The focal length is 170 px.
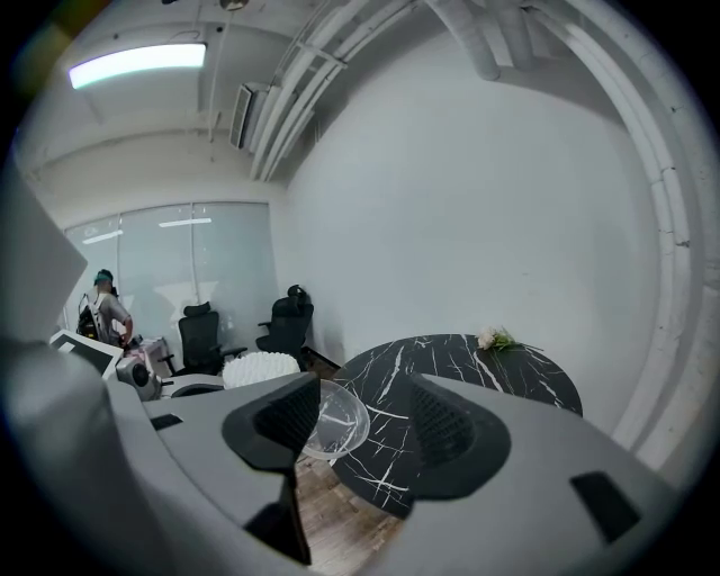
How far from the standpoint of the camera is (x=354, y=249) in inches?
54.95

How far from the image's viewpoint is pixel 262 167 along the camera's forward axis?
200.7cm

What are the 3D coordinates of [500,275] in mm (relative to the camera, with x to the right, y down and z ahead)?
(627, -74, 662)

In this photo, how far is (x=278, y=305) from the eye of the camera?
1.564 meters

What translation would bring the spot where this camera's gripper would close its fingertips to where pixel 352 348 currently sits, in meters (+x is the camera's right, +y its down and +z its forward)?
(-0.101, 0.512, 1.530)

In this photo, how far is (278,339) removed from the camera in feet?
4.917

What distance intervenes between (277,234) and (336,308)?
1665 millimetres

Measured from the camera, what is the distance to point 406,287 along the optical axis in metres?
1.070

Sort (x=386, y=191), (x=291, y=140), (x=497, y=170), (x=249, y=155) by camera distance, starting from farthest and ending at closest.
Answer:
(x=249, y=155) > (x=291, y=140) > (x=386, y=191) > (x=497, y=170)

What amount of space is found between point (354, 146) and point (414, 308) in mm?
1419

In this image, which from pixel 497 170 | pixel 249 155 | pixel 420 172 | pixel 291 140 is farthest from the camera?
pixel 249 155

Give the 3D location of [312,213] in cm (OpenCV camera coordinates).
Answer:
(-60.7, -92.2, 187.1)

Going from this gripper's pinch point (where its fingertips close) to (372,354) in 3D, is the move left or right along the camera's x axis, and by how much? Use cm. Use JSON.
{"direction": "right", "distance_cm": 5.1}

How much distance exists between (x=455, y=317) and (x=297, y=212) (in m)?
2.304

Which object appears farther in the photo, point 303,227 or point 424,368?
point 303,227

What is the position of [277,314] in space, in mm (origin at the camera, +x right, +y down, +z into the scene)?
(-860, 234, 1590)

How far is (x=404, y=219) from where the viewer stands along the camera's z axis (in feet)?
3.291

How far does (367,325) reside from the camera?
141.5 centimetres

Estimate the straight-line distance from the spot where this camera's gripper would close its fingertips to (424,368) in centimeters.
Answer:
59.0

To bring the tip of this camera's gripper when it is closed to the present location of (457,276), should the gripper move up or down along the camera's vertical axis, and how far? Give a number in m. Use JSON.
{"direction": "up", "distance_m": 0.130}

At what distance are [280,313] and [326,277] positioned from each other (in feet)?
1.969

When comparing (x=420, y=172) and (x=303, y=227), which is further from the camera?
(x=303, y=227)

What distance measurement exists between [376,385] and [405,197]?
1022 mm

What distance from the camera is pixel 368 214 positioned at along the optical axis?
1219 mm

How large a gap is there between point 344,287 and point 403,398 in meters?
1.210

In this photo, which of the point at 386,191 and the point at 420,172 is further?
the point at 386,191

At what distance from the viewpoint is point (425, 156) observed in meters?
0.812
